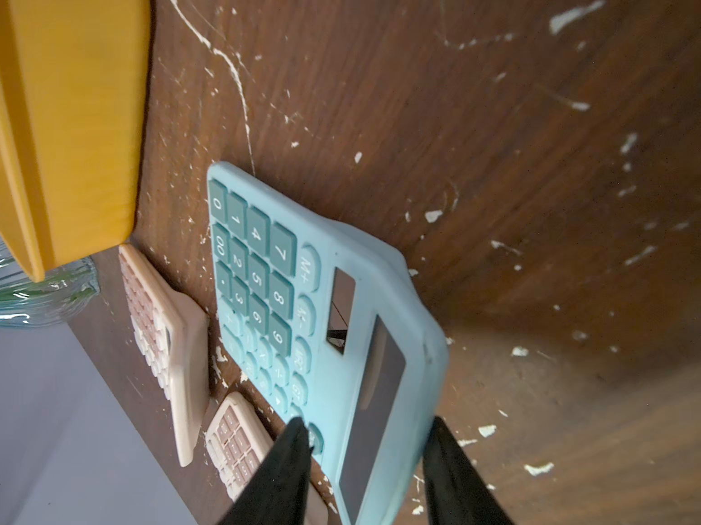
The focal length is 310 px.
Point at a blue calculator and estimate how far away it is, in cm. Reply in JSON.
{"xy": [334, 338], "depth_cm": 10.8}
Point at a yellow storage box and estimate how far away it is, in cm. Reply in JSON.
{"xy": [36, 68], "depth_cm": 12.4}
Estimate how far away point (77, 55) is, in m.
0.132
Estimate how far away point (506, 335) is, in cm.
10.4
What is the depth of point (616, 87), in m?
0.071
